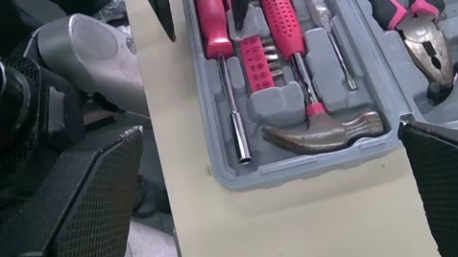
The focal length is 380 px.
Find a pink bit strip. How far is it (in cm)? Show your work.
Position in the image: (250, 52)
Edges: (243, 67), (267, 60)
Size in pixels = sqrt((267 - 243)^2 + (67 - 60)^2) = 25 px
Real size: about 1.8 cm
Depth = focal length * real size / size in pixels = 380 * 1.8 / 25 = 27.4 cm
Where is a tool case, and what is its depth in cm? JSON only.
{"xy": [312, 161], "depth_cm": 22.9}
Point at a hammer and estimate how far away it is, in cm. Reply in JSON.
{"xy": [322, 132], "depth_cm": 24.1}
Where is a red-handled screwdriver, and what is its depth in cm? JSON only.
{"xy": [208, 8], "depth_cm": 29.9}
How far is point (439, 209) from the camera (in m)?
0.085
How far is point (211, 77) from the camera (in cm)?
27.9
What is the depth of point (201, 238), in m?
0.231
